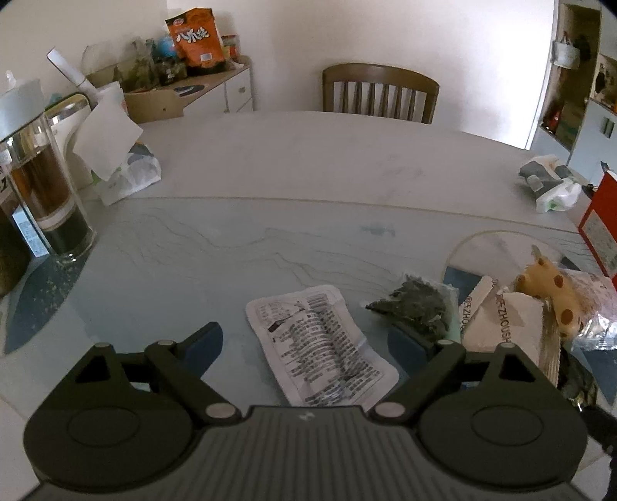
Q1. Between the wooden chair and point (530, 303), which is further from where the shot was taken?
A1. wooden chair

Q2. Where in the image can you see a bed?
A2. Not in frame

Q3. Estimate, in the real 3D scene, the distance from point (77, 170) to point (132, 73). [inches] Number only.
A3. 20.8

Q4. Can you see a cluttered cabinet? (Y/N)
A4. Y

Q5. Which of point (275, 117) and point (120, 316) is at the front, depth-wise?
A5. point (120, 316)

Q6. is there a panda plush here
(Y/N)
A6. N

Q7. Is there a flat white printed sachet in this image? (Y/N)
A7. Y

